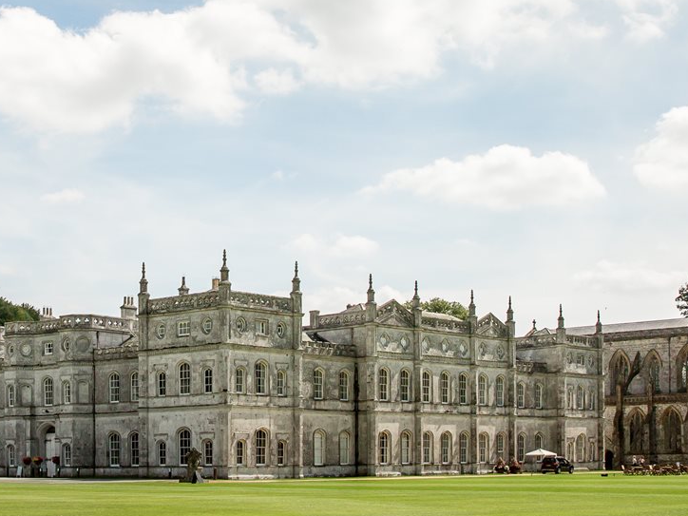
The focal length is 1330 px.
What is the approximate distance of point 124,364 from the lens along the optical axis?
79401mm

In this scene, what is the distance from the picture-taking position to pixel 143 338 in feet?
252

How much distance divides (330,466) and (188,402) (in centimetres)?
1139

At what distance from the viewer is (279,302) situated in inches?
3076

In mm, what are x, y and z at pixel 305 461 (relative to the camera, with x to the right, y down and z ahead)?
(-2400, 11764, 78917)

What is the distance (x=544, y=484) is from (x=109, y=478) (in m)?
27.7

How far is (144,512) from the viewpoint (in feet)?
109

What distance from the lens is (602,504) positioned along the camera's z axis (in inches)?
1533

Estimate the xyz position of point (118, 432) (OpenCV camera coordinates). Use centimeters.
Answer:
(-1345, 1039, 7901)

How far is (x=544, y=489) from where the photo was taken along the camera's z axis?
164 ft

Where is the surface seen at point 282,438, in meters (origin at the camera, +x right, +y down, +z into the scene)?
(-3.64, 10.26, 77.16)

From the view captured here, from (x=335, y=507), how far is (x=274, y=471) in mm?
39901

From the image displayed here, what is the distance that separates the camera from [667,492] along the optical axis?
4760 centimetres

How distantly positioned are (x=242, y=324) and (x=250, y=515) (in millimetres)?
42637

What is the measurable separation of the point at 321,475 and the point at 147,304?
14.3 metres

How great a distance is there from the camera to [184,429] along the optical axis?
74.5 meters

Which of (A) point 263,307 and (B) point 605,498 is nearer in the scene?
(B) point 605,498

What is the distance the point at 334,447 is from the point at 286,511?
47.8 meters

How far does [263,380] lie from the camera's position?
2990 inches
